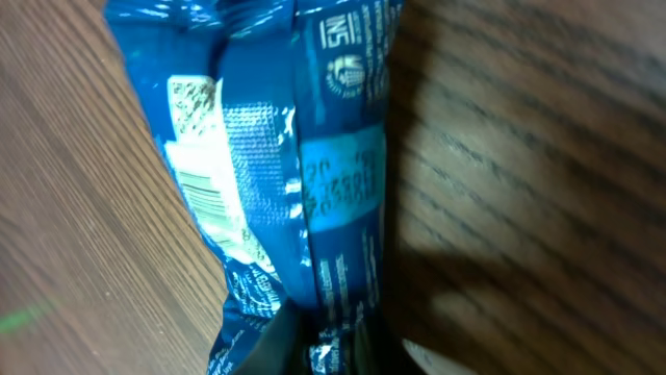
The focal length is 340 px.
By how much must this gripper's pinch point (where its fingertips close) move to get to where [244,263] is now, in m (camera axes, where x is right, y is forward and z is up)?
(-0.020, -0.015, 0.017)

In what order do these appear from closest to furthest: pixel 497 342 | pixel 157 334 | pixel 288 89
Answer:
pixel 288 89
pixel 497 342
pixel 157 334

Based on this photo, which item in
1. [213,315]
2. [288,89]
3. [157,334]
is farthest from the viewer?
[157,334]

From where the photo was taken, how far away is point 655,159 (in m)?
0.063

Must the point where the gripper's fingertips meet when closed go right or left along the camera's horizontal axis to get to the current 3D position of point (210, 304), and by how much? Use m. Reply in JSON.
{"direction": "left", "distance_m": 0.047}

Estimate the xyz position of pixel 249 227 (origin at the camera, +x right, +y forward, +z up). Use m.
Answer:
(-0.018, 0.074, -0.009)

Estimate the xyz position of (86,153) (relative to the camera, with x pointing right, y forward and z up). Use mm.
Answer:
(-115, 158, 15)

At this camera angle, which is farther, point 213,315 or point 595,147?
point 213,315

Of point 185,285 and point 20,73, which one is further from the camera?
point 20,73

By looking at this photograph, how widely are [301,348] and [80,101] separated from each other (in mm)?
154

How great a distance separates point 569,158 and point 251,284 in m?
0.076

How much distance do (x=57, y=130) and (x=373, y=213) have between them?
6.98 inches

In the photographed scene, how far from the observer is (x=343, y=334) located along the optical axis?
7.6 cm

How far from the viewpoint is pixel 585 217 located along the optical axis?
0.070 metres

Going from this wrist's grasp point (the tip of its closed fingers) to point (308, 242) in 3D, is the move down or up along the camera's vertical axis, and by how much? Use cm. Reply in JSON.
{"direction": "up", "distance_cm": 2.3}

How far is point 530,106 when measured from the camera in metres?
0.071

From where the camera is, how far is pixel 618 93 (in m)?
0.064

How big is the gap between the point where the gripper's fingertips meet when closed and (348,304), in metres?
0.023

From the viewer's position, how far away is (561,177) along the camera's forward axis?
0.071m

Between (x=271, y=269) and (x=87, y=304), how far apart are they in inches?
6.75

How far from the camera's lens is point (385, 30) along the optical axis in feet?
0.209

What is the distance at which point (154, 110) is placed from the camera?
7.3 centimetres

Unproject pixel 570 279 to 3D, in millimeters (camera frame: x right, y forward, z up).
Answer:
(53, 73, -21)

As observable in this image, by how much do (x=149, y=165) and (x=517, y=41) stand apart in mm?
133

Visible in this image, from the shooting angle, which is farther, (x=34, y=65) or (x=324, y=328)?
(x=34, y=65)

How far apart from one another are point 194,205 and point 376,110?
4.7 cm

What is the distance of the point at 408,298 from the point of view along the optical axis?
0.093 metres
